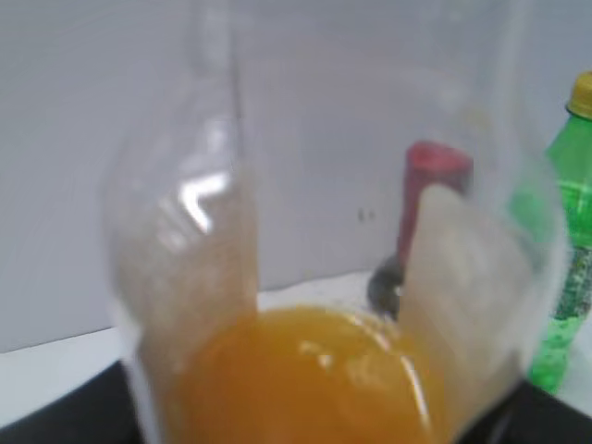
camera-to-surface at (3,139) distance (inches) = 10.8
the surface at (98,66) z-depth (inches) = 10.9
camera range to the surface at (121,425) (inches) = 2.6
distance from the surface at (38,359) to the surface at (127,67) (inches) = 8.4
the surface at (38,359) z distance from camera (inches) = 12.8
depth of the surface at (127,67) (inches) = 11.2
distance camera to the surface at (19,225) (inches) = 12.1
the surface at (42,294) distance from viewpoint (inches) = 13.4
